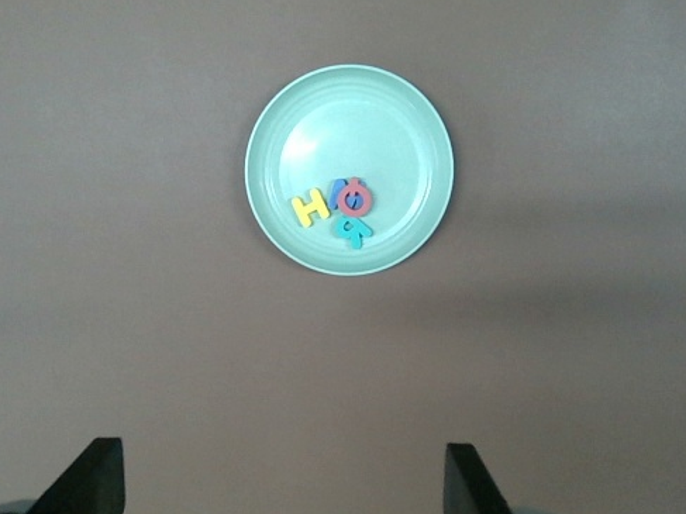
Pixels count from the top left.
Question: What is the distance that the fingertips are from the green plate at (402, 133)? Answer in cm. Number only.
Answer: 42.5

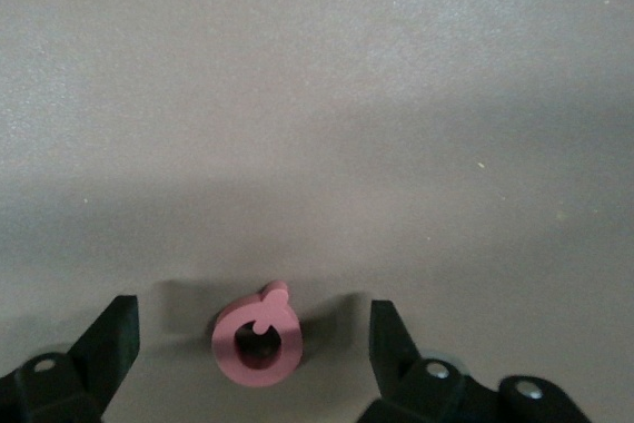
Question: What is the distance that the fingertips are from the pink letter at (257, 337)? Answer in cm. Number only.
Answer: 0.5

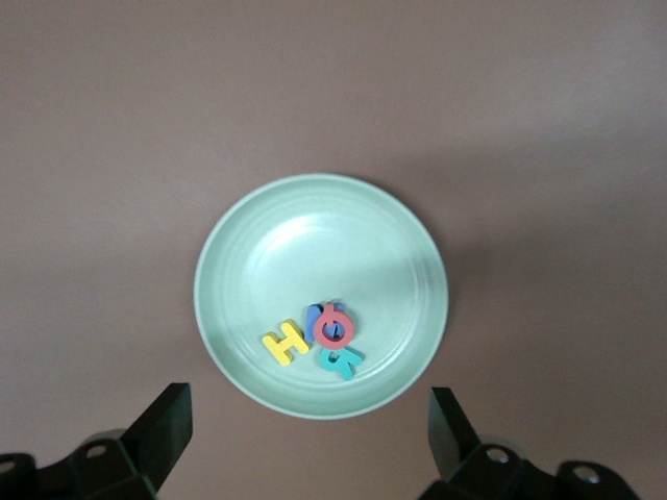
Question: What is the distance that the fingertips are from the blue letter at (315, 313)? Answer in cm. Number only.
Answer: 17.4

